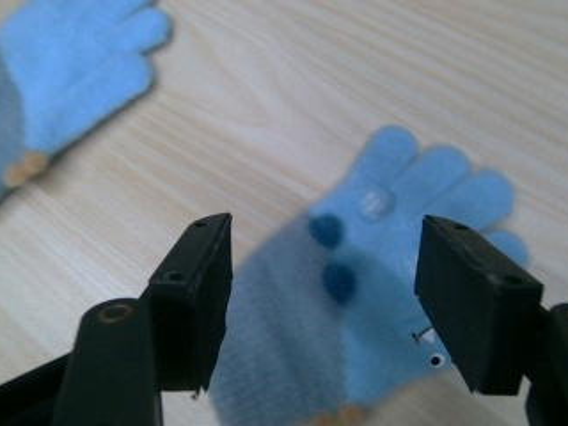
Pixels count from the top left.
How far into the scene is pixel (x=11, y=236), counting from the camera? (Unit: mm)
Estimated at 172 millimeters.
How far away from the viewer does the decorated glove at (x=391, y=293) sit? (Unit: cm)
It's about 13.6 centimeters away.
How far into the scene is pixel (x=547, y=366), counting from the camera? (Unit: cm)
Roughly 6.3 centimeters.
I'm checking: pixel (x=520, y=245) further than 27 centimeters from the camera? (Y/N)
N.
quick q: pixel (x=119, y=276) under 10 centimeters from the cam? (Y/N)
N.
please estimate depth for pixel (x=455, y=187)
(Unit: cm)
Estimated at 14.6 centimeters.
